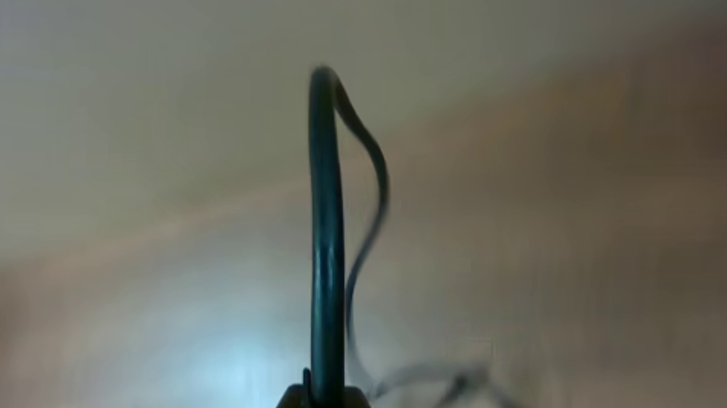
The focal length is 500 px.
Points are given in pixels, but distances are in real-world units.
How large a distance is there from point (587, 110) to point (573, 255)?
0.473 ft

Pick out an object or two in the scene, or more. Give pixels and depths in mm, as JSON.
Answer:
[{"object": "bright whitish sheen", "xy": [227, 375], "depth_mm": 548}]

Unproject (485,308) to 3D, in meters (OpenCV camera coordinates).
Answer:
(0.111, 0.096, 0.459)

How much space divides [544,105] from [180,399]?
520mm

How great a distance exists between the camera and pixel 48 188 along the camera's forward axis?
2.078 feet

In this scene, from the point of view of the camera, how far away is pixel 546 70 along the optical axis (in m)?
0.52

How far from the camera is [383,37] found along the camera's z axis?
468 millimetres

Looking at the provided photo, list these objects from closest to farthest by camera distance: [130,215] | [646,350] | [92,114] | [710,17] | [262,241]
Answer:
[646,350]
[710,17]
[92,114]
[262,241]
[130,215]

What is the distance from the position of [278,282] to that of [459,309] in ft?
0.70

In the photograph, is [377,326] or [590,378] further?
[377,326]

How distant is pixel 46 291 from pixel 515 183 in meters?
0.72

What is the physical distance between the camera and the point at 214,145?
0.59 m

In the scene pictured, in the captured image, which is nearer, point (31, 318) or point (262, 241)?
point (262, 241)

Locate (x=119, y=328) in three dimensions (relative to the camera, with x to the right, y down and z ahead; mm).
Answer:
(-336, 171, 647)

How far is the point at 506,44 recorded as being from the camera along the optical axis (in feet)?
1.62

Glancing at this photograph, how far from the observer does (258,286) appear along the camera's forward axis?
0.57 metres

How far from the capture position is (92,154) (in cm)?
57.9

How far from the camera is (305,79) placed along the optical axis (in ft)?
1.67
